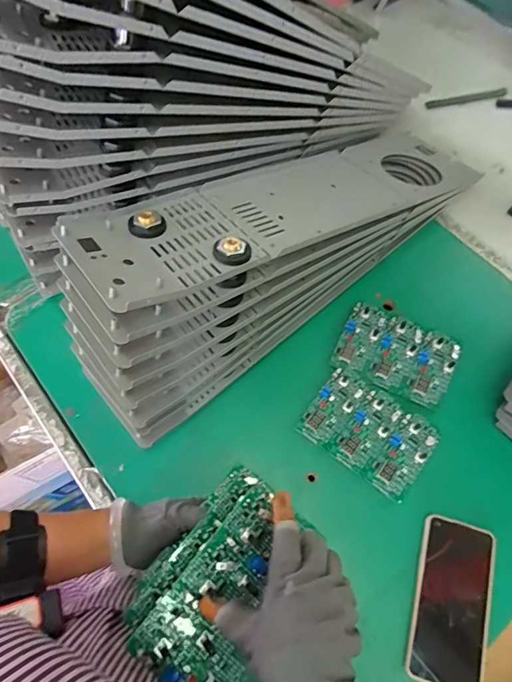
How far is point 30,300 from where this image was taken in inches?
24.43

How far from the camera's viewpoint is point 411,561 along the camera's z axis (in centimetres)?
47.7

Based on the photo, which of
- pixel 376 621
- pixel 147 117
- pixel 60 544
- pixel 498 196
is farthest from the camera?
pixel 498 196

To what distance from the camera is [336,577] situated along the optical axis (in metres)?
0.330

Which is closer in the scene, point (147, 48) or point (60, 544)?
point (60, 544)

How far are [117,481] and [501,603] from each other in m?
0.447

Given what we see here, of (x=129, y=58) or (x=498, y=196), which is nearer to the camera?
(x=129, y=58)

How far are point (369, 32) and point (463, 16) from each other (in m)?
0.315

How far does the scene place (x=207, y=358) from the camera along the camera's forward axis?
475 millimetres

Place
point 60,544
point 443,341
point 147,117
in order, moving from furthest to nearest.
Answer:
point 443,341, point 147,117, point 60,544

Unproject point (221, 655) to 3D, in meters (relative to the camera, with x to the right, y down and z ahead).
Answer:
(-0.028, 0.254, 0.351)

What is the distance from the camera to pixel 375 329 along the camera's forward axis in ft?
1.902

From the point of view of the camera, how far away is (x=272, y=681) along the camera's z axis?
0.280 meters

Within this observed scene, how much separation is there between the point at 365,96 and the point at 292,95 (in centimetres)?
12.3

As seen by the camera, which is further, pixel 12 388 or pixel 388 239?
pixel 12 388

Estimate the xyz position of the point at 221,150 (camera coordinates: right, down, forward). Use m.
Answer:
(-0.046, -0.255, 0.581)

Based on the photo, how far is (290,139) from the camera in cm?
62.0

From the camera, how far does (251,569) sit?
365 mm

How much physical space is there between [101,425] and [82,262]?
23.9cm

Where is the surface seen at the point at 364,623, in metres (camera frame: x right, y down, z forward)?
(0.113, 0.293, 0.451)

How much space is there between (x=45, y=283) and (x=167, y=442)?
10.67 inches

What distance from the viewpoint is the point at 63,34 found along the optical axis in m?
0.469

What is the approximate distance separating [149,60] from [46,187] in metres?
0.183
